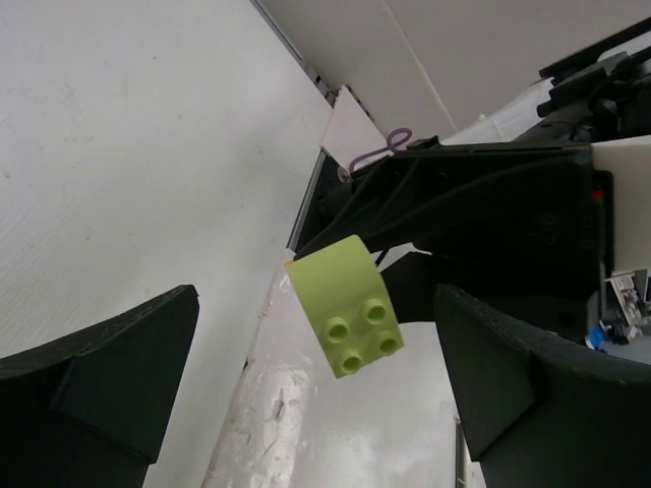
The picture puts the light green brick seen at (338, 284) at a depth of 14.8 cm.
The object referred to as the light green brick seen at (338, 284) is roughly 4.8 cm long.
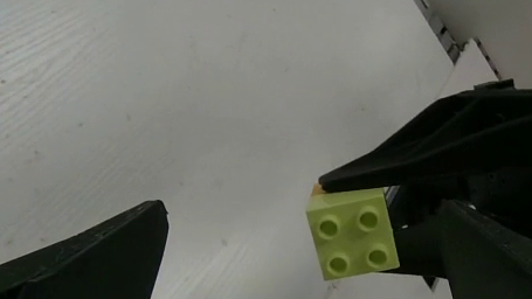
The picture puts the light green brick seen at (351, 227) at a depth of 17.9 cm.
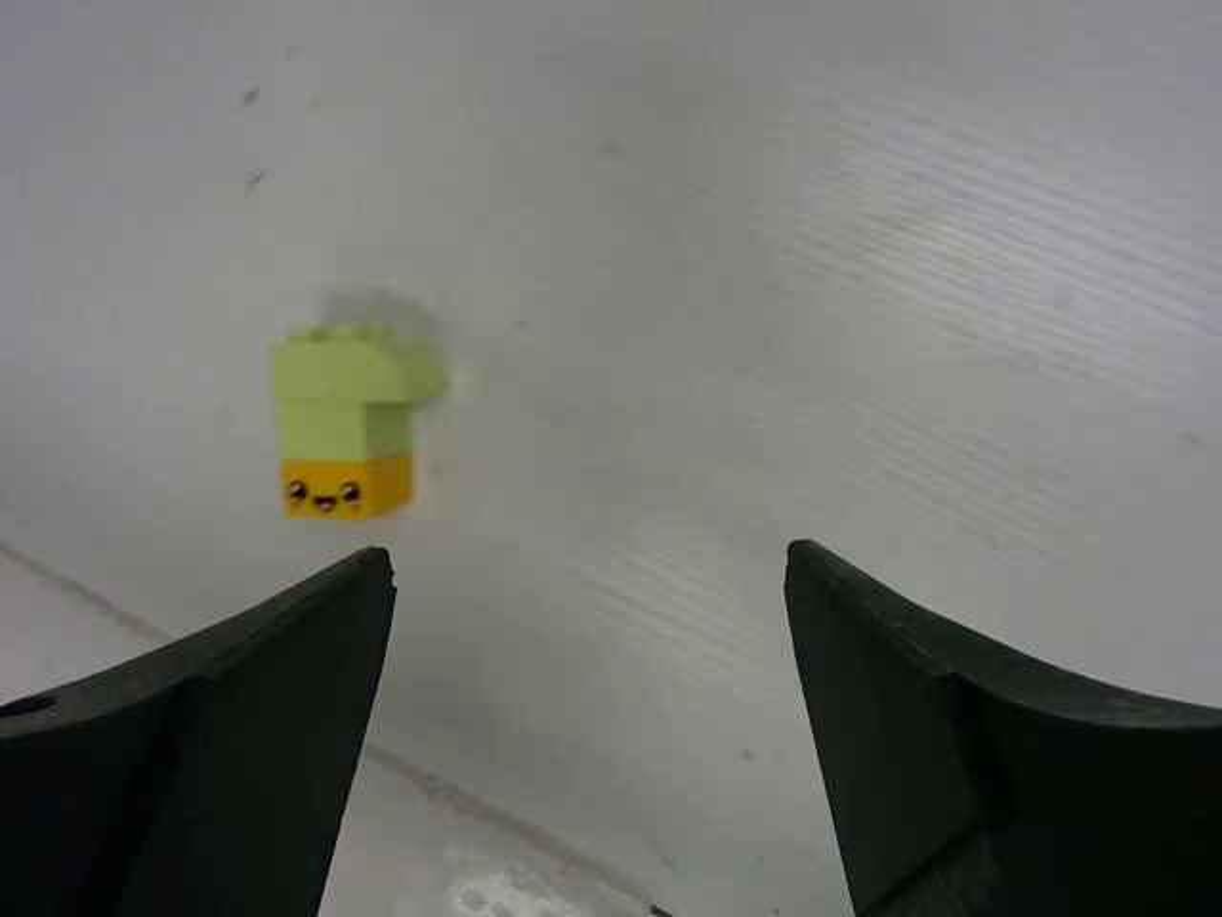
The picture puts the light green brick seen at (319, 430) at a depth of 23.8 cm.
